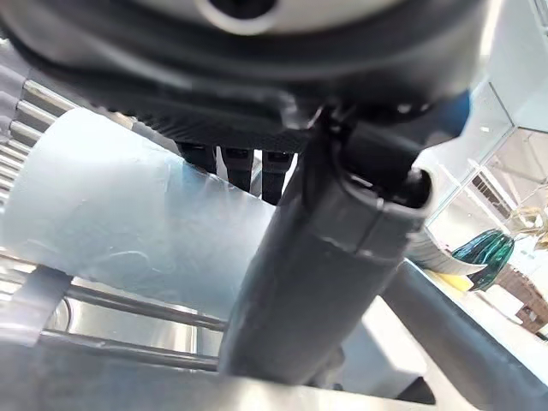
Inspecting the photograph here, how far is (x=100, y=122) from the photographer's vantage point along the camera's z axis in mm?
102

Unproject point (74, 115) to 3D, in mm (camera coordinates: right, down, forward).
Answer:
(-80, -38, 98)

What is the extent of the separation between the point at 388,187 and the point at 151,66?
55 millimetres

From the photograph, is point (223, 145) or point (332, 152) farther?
point (223, 145)

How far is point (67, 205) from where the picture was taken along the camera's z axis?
0.09 m

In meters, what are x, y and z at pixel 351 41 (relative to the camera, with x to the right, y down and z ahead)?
(0.010, -0.028, 0.041)

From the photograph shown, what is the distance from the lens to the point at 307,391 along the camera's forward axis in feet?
0.27

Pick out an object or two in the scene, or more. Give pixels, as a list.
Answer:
- pale dish [129, 231]

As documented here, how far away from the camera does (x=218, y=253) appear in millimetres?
100

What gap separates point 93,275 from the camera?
0.303 feet

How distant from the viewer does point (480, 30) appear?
43mm

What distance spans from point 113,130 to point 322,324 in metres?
0.10

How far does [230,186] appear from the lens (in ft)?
0.37

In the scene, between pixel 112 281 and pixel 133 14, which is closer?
pixel 133 14

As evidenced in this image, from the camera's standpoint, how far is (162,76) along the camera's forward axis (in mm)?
51

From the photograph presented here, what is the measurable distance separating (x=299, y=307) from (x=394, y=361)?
0.08 m

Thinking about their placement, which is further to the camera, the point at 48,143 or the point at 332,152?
the point at 48,143

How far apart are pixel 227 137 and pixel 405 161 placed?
0.05 meters
